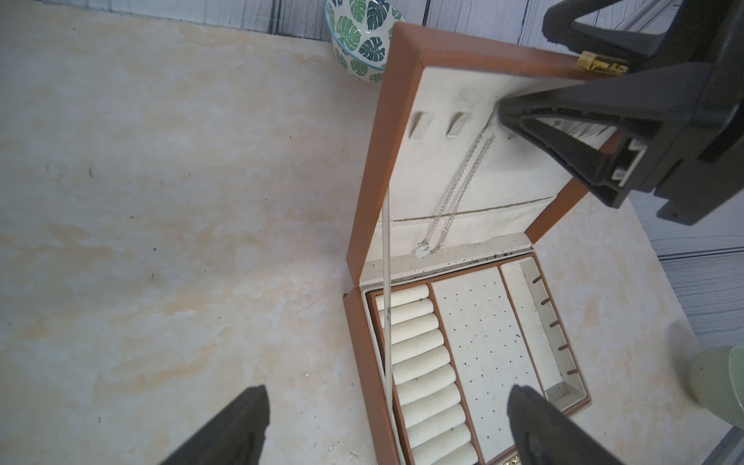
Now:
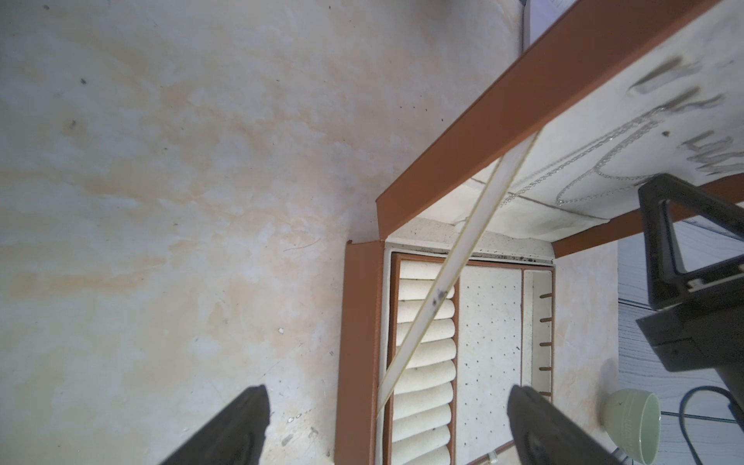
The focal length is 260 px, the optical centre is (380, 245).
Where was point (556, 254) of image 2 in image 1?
[532, 240]
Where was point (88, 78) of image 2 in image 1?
[156, 246]
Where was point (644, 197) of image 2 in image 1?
moved
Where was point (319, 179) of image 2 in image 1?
[309, 253]
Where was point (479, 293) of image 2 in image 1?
[458, 300]
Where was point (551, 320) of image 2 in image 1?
[550, 300]
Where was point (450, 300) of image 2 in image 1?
[432, 314]
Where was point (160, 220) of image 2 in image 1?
[209, 318]
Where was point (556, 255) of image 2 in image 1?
[532, 241]
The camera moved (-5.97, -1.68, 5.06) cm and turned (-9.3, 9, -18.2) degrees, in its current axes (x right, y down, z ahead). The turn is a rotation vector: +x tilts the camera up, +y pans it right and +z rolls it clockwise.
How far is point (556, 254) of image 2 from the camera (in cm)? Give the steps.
In image 1: (532, 240)
Lens distortion: small
Corrected for the turn = (532, 240) rotated by (9.3, -9, 18.2) degrees = (483, 238)
Shift in x = 483 − 556 = -73 px
Pixels from centre = 483 − 380 = 103 px
Depth = (focal length × move right − pixels from centre × move ahead) ÷ shift = (260 × (-5.97) − 103 × 5.06) ÷ (-73) = (-1552.2 − 521.18) ÷ (-73) = -2073.38 ÷ (-73) = 28.4 cm
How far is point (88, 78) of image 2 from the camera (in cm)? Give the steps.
In image 1: (156, 246)
Lens distortion: small, but non-square pixels can throw off triangulation
Depth by eye ≈ 14.2 cm
